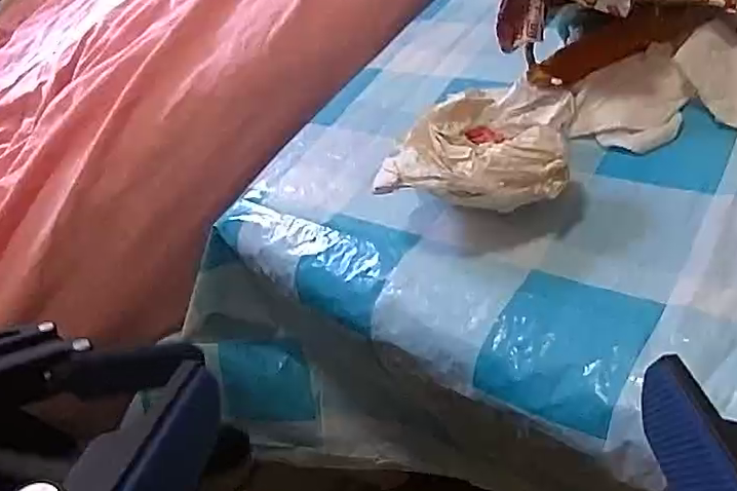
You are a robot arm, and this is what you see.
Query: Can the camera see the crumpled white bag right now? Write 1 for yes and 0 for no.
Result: 1
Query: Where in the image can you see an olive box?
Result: Not found.
